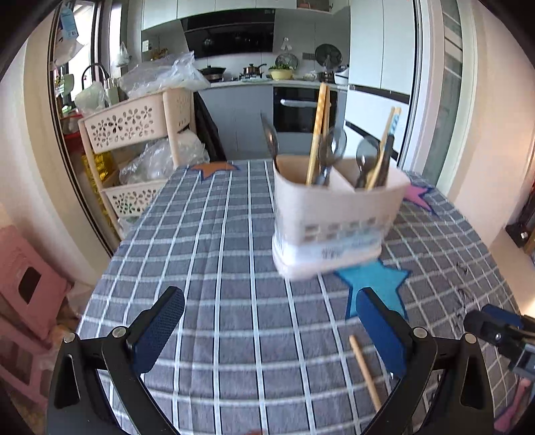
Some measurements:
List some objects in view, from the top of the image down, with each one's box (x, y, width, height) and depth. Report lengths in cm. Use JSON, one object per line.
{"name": "clear plastic bag", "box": [119, 52, 91, 46], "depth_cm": 42.6}
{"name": "cooking pot", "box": [243, 64, 24, 12], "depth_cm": 156.1}
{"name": "cooking pot", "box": [200, 65, 26, 17], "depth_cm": 151.8}
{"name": "yellow bowl", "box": [269, 70, 24, 10], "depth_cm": 153.6}
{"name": "wooden chopstick", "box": [306, 83, 22, 102], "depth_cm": 21.4}
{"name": "black built-in oven", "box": [274, 86, 63, 47], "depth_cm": 163.4}
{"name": "wooden chopstick", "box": [365, 107, 36, 83], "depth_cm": 23.7}
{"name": "metal spoon", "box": [314, 127, 33, 58], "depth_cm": 21.9}
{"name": "clear plastic bag", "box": [119, 130, 90, 55], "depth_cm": 55.9}
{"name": "metal spoon", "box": [355, 137, 24, 51], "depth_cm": 23.0}
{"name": "white plastic utensil holder", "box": [272, 156, 138, 123], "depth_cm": 20.7}
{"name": "wooden chopstick", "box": [349, 335, 33, 77], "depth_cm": 15.1}

